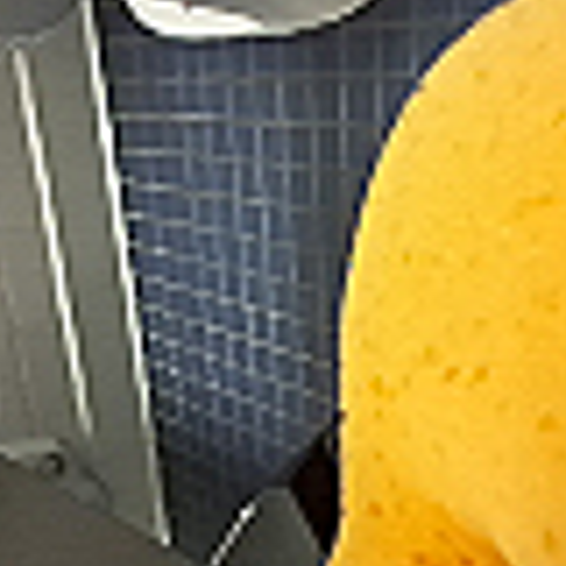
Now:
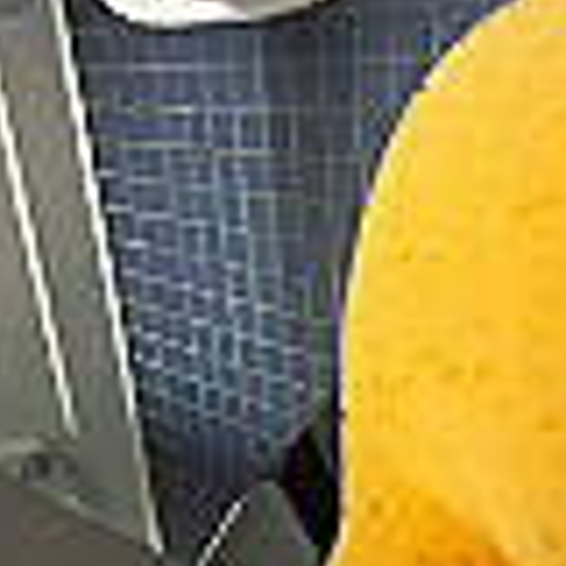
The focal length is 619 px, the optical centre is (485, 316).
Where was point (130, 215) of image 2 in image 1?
[152, 223]
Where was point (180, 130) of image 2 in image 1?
[202, 143]
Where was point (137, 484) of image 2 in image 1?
[150, 488]
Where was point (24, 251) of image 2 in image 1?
[47, 255]
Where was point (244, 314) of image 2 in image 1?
[257, 321]
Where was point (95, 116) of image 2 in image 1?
[123, 127]
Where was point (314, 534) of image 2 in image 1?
[320, 535]
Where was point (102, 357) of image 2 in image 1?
[120, 362]
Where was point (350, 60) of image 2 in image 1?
[371, 75]
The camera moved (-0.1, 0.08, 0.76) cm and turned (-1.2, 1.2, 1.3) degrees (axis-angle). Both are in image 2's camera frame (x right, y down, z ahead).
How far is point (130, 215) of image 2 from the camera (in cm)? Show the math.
Match in image 1: (152, 223)
Lens distortion: small
With the camera's turn undone = (152, 223) rotated by (1.2, -1.2, -1.3) degrees = (132, 216)
Shift in x = 132 - 130 = 2 px, too small to triangulate
Depth by eye ≈ 98.4 cm
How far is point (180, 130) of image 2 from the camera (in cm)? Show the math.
Match in image 1: (202, 143)
Lens distortion: small
With the camera's turn undone = (202, 143) rotated by (1.2, -1.2, -1.3) degrees = (180, 134)
Shift in y = 134 - 130 = 4 px, too small to triangulate
Depth by eye ≈ 86.0 cm
